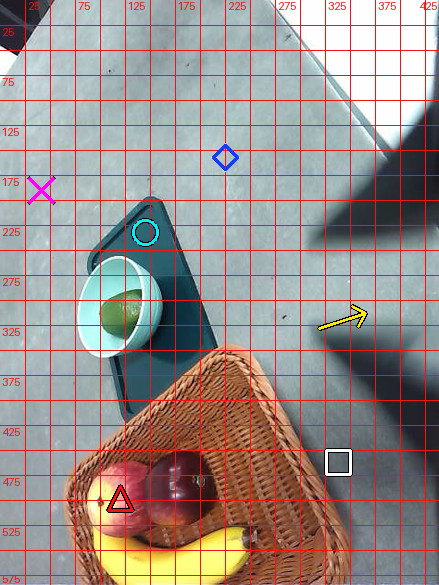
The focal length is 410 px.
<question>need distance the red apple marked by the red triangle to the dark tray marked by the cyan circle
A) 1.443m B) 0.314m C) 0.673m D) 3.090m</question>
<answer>B</answer>
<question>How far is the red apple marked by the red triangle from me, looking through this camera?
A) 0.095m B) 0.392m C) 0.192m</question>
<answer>B</answer>
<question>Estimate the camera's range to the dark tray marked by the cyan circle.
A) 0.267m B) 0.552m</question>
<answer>B</answer>
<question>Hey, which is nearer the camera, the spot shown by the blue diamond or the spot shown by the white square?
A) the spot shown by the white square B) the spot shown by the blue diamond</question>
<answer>A</answer>
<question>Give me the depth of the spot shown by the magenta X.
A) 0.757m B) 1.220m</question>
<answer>A</answer>
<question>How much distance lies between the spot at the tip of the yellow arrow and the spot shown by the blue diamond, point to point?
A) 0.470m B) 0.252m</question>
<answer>B</answer>
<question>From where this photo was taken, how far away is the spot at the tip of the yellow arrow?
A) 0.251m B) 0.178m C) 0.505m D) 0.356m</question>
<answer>D</answer>
